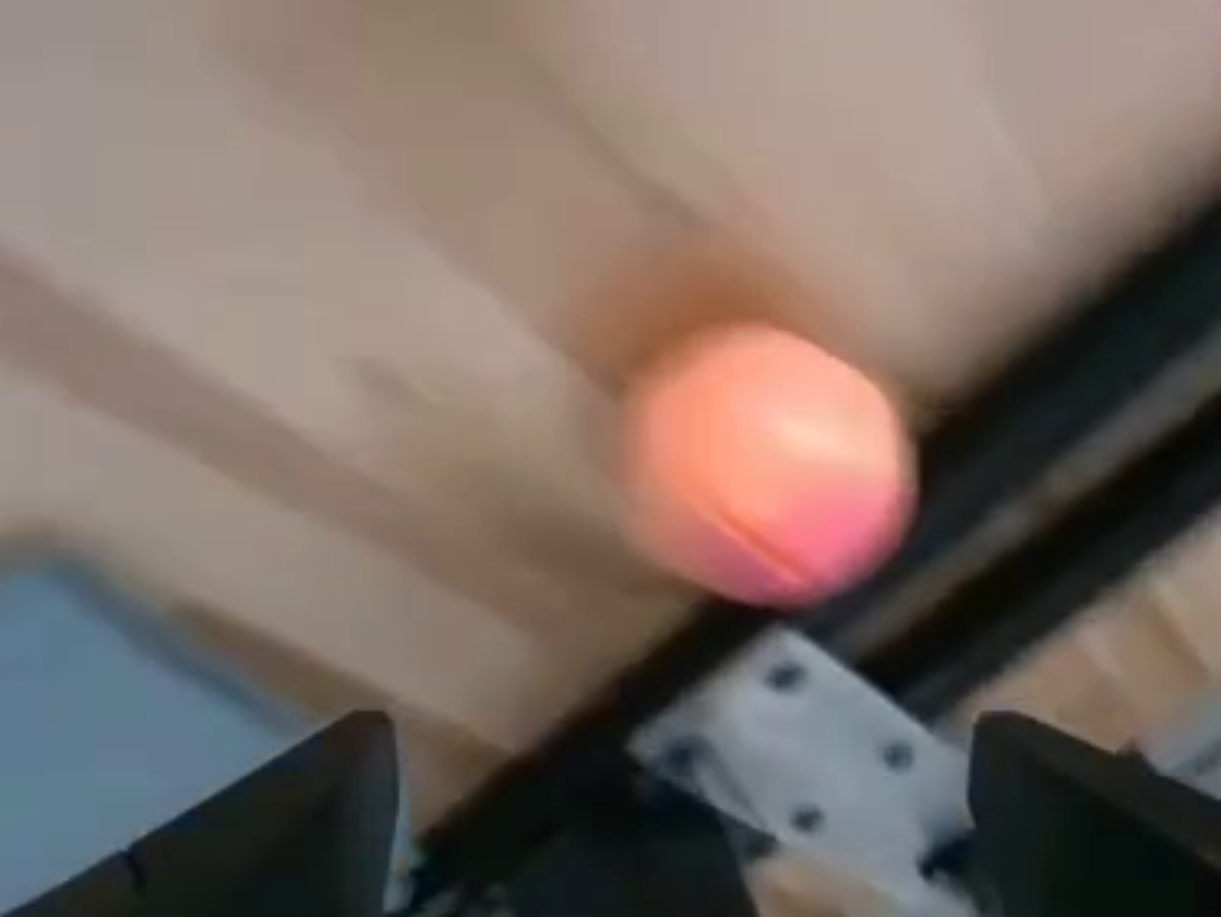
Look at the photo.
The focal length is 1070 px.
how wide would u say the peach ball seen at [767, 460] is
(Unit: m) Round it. 0.06 m
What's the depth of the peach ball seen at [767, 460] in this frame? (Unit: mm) 185 mm
